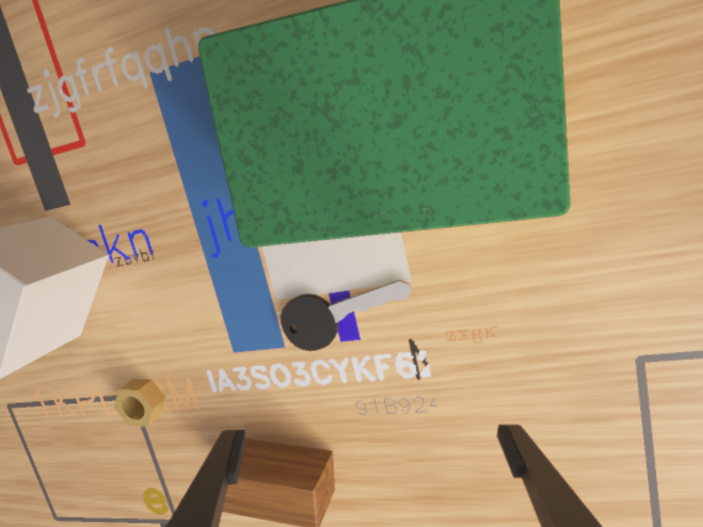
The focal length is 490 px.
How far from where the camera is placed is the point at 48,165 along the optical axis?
218mm

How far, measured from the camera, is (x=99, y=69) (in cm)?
19.8

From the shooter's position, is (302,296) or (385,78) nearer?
(385,78)

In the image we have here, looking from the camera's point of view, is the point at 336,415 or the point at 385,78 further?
the point at 336,415

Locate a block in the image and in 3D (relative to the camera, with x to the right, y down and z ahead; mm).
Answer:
(282, 484), at (-28, 90, 201)

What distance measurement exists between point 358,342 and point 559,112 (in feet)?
0.382

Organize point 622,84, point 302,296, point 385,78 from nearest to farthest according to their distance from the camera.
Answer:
point 385,78
point 622,84
point 302,296

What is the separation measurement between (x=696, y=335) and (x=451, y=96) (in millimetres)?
120

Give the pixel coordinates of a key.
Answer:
(326,315)

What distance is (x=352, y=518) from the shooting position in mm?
229

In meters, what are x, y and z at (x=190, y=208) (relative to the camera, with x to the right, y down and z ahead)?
(-0.067, -0.023, 0.205)

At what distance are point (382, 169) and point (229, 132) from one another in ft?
0.158

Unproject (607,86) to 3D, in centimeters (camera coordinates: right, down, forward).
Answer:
(8.0, -5.5, 15.3)

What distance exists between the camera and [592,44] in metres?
0.151

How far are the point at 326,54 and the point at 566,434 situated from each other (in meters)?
0.161

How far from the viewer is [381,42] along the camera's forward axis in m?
0.129

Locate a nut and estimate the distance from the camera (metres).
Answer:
[133,408], 0.239 metres

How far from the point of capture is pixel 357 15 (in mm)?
129

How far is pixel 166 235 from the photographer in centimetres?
21.2

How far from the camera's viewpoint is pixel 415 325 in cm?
19.3

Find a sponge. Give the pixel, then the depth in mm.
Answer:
(397, 110), 133 mm
